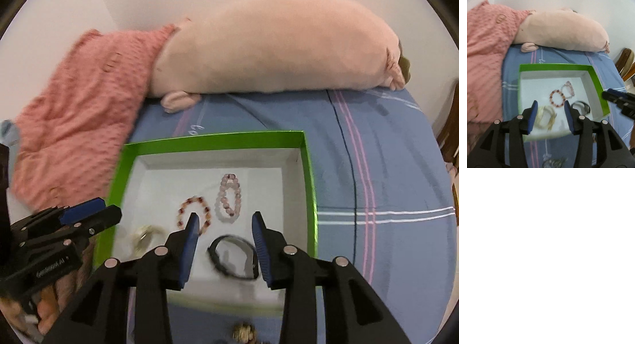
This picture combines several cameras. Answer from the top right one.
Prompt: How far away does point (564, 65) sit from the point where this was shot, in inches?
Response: Point (564, 65) sits about 10.3 inches away.

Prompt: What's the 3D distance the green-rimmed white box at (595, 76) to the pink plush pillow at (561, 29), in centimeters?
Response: About 26.1 centimeters apart.

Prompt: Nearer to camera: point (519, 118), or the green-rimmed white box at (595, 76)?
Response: The nearer one is point (519, 118).

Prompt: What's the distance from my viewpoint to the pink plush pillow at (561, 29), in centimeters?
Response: 30.9 centimeters, roughly.

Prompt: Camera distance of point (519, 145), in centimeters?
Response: It's about 4.4 centimeters away.

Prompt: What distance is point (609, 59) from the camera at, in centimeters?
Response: I'd estimate 53.3 centimeters.

